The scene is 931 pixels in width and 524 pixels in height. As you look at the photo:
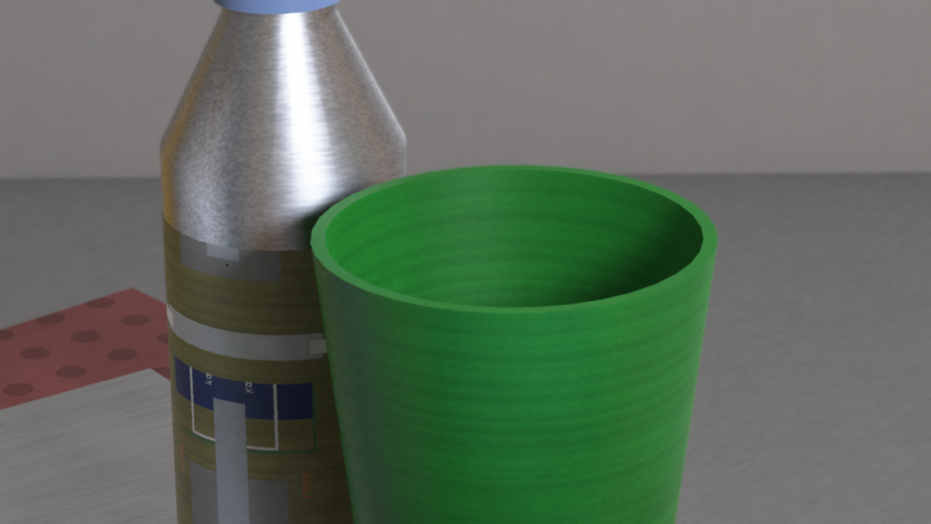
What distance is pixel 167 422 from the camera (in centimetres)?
82.6

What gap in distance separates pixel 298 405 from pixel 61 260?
2157 millimetres

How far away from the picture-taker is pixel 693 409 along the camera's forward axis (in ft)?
8.236

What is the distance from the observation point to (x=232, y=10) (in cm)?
68.4

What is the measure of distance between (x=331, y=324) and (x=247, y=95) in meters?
0.069

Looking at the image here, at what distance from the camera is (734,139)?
3017mm

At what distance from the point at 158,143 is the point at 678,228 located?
238.6cm

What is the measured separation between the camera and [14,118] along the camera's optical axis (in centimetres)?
301.2

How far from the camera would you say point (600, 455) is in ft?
2.058

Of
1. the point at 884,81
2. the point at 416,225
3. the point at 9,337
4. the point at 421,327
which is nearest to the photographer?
the point at 421,327

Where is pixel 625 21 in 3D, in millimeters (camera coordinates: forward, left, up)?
(2972, -156, 234)

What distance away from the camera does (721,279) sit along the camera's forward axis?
2.773m

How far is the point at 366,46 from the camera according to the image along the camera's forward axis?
2.983 metres

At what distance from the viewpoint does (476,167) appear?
68.5 centimetres

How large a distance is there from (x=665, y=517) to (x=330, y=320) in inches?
3.32

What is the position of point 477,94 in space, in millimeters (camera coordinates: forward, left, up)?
(3001, -12, 164)

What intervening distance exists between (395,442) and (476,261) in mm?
70

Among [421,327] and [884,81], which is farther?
[884,81]

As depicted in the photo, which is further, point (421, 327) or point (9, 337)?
point (9, 337)

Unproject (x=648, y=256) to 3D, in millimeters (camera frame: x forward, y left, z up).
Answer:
(674, -40, 1)

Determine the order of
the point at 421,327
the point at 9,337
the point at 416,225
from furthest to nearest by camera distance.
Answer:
1. the point at 9,337
2. the point at 416,225
3. the point at 421,327

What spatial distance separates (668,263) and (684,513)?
1.681 m

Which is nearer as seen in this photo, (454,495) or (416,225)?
(454,495)
